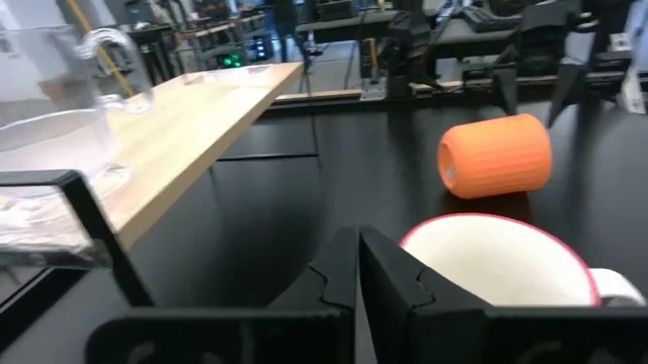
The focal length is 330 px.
Query: Estimate how far the spot at 115,293 lies from the white mug at 501,257 in the physical scene.
[A] 346 millimetres
[B] 1423 millimetres
[C] 702 millimetres
Result: A
Query: Compare the depth of the white mug at 501,257 and the spot at 115,293; which is closer to the camera?
[A] the spot at 115,293
[B] the white mug at 501,257
Result: B
Query: Tell me: the spot at 573,198 or the spot at 341,258, which is nearer the camera?
[A] the spot at 573,198
[B] the spot at 341,258
Result: B
Query: What's the distance from my viewpoint to the spot at 548,98?
[A] 1197 millimetres
[B] 2346 millimetres
[C] 4596 millimetres
[D] 611 millimetres
Result: D
